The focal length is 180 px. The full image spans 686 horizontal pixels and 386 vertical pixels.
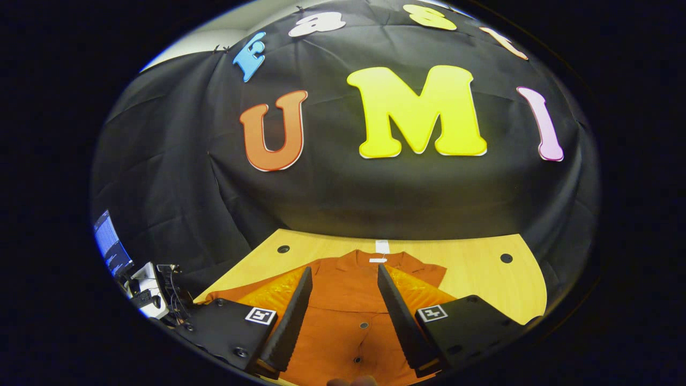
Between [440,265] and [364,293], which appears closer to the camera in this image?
[364,293]

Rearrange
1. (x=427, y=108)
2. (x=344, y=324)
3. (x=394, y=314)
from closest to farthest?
(x=394, y=314) → (x=344, y=324) → (x=427, y=108)

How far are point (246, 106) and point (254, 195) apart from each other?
0.450 m

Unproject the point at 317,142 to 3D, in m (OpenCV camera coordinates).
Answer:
(-0.083, -0.194, 0.511)

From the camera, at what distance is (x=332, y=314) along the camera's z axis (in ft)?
1.071

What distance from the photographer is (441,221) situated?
1.667 ft

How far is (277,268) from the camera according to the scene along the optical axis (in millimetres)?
540

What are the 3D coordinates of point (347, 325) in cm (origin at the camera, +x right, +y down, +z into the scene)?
(0.9, 33.6, 29.0)

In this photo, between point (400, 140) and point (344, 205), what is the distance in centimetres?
29.8

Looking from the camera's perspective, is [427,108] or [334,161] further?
[334,161]

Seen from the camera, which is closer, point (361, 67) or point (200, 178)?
point (361, 67)

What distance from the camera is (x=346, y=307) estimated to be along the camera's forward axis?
335mm

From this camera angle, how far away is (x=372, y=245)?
62.3 centimetres

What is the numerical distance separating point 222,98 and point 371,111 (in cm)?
73.6

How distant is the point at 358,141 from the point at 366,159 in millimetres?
62

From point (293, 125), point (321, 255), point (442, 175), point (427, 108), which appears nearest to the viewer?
point (427, 108)

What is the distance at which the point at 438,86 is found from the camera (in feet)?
1.057

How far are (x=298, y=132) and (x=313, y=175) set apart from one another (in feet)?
0.569

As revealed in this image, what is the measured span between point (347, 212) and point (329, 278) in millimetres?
261

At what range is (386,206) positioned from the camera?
20.86 inches

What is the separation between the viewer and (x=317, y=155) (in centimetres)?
52.6

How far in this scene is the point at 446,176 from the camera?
0.418 metres

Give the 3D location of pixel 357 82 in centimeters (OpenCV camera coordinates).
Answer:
(4.0, -38.1, 39.6)
